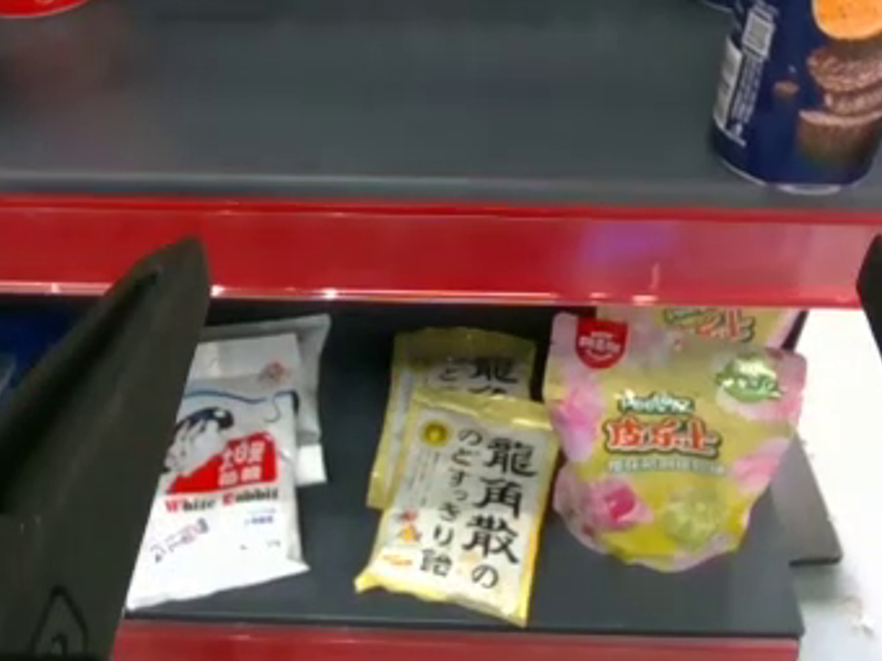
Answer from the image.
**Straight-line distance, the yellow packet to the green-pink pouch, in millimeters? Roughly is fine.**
Going straight from the yellow packet to the green-pink pouch covers 185 mm.

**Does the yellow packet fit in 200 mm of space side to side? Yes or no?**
Yes.

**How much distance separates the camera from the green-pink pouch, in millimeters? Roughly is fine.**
The picture puts the green-pink pouch at a depth of 615 mm.

